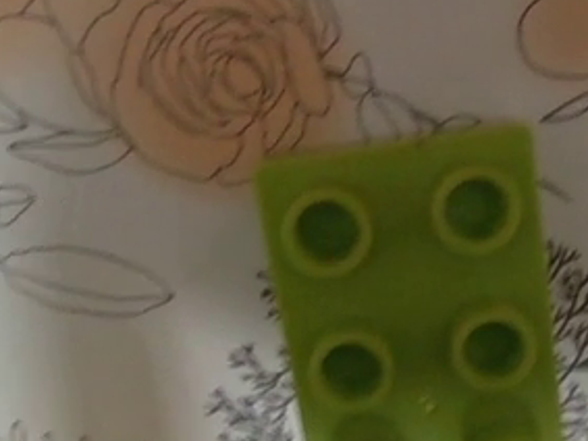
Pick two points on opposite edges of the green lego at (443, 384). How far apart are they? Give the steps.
Actual size ≈ 3.0 cm
Opposite edges: (300, 406), (553, 368)
Size in pixels = √((553 − 300)² + (406 − 368)²) = 256 px
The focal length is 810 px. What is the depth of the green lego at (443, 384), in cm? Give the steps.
Distance = focal length × actual size / size in pixels = 810 × 3.0 / 256 = 9.5 cm
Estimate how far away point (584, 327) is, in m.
0.105
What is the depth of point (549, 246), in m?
0.102
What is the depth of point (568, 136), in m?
0.098
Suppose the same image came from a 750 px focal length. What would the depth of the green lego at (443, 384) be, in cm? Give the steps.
Distance = focal length × actual size / size in pixels = 750 × 3.0 / 256 = 8.8 cm
